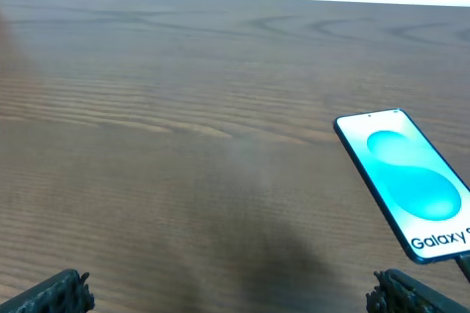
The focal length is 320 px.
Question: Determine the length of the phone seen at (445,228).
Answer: 15.5 centimeters

